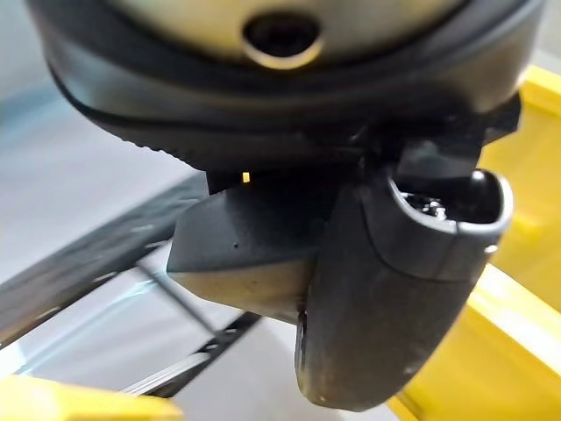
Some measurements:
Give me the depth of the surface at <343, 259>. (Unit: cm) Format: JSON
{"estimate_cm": 6.4}
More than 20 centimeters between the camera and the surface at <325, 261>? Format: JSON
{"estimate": false}
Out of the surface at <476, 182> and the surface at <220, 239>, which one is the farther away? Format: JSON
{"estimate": "surface at <220, 239>"}
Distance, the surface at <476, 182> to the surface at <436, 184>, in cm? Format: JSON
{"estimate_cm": 0.8}
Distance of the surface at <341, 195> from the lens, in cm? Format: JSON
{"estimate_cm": 6.4}
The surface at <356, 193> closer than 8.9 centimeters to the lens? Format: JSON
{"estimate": true}
